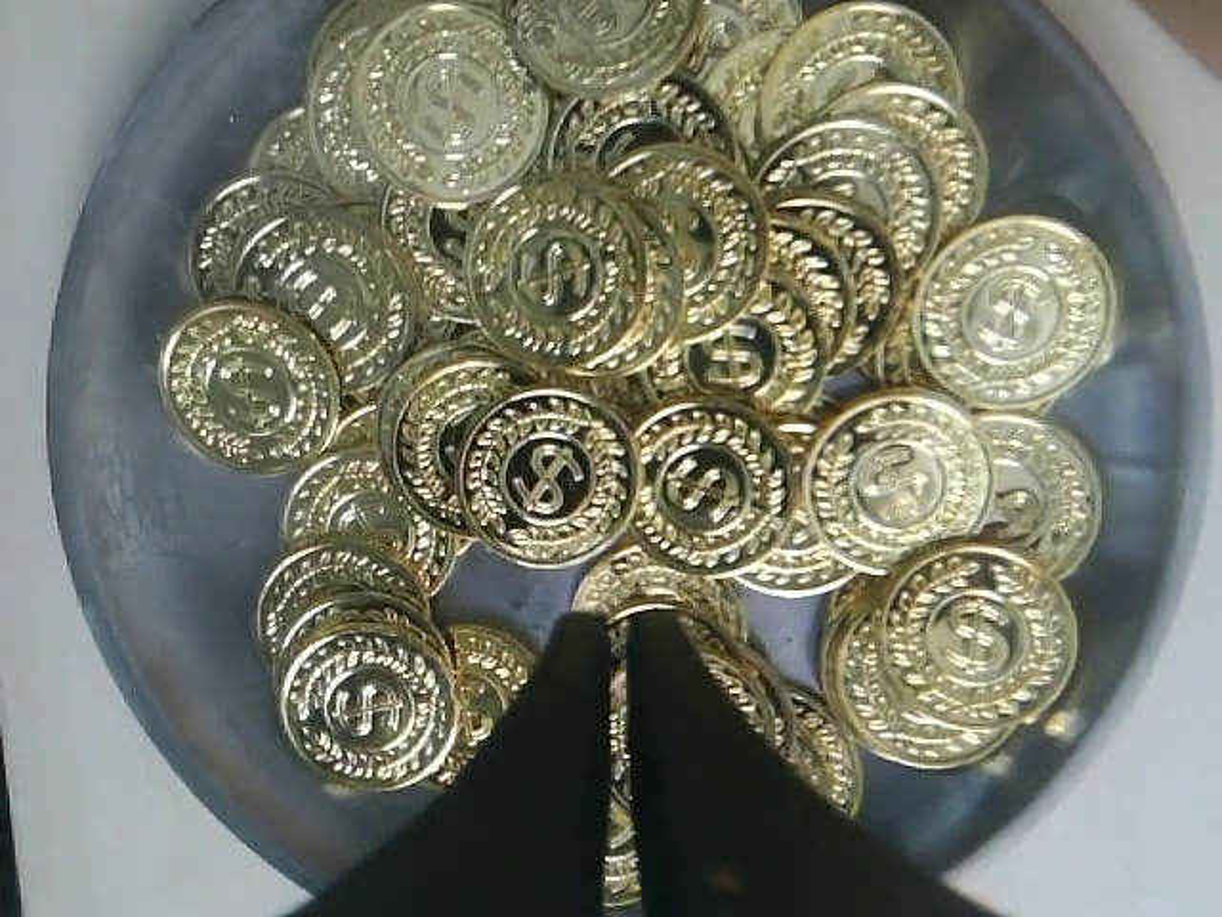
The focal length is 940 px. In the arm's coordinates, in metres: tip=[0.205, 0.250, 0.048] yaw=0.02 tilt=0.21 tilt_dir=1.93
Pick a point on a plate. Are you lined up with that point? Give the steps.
Plate: pixel (155, 553)
Spot straight below the gripper: (631, 564)
Gap right in the image ≈ -0.087 m
Gap up in the image ≈ -0.001 m
Image right, in the arm's axes = (cos(yaw), sin(yaw)) = (cos(0.02), sin(0.02)) = (1.000, 0.020)
Image up, in the arm's axes = (-sin(yaw), cos(yaw)) = (-0.020, 1.000)
Move = gap right * image right + gap up * image up = -0.087 * (1.000, 0.020) + (-0.001) * (-0.020, 1.000) = (-0.087, -0.003) m
Goal = tip + move = (0.205, 0.250) + (-0.087, -0.003) = (0.118, 0.247) m
Distance to move = sqrt((-0.087)^2 + (-0.003)^2) = 0.087 m
Lined up (within 0.02 m)? 0.087 >= 0.02, so no
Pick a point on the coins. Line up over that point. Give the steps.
Coins: pixel (552, 476)
Spot straight below the gripper: (631, 564)
Gap right in the image ≈ -0.014 m
Gap up in the image ≈ 0.017 m
Image right, in the arm's axes = (cos(yaw), sin(yaw)) = (cos(0.02), sin(0.02)) = (1.000, 0.020)
Image up, in the arm's axes = (-sin(yaw), cos(yaw)) = (-0.020, 1.000)
Move = gap right * image right + gap up * image up = -0.014 * (1.000, 0.020) + 0.017 * (-0.020, 1.000) = (-0.014, 0.017) m
Goal = tip + move = (0.205, 0.250) + (-0.014, 0.017) = (0.191, 0.267) m
Distance to move = sqrt((-0.014)^2 + 0.017^2) = 0.022 m
Lined up already (within 0.02 m)? 0.022 >= 0.02, so no
